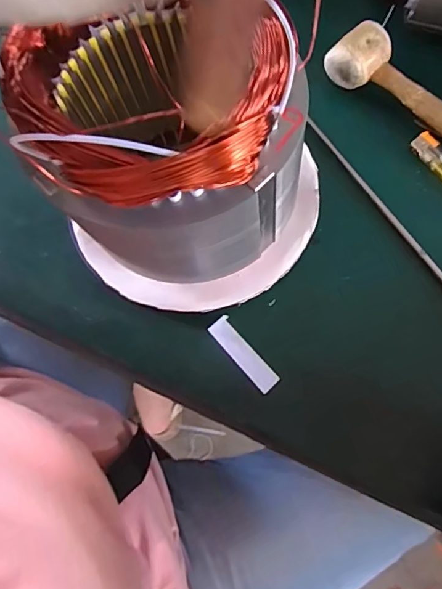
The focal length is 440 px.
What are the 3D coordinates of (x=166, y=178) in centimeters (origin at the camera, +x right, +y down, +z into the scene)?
(-2.2, -5.2, 18.9)

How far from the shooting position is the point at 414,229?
36.5 centimetres

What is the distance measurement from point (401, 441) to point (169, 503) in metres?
0.275

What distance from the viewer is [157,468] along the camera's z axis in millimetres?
532

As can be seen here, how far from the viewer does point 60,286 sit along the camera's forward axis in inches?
14.49

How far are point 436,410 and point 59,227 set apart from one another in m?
0.328

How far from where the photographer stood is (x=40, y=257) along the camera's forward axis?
375 mm

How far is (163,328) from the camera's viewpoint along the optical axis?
350 millimetres

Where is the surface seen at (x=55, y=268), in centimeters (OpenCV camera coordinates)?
(-12.9, -2.5, 37.3)

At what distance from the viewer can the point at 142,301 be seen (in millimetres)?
345

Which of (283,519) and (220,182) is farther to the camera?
(283,519)

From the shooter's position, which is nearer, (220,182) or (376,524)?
(220,182)

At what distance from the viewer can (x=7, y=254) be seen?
37.7 centimetres

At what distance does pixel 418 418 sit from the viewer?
12.65 inches

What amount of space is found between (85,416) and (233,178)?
0.322 m

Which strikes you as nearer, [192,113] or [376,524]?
[192,113]

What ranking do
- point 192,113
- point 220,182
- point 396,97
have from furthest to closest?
point 396,97 → point 220,182 → point 192,113

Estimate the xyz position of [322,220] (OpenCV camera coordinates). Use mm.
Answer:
(87, -64, 359)

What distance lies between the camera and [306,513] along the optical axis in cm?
48.0

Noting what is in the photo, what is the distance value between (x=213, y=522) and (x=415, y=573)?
786mm

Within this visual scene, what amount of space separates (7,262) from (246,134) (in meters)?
0.261

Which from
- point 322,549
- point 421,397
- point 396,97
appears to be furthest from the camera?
point 322,549

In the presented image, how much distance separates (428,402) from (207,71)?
11.39 inches
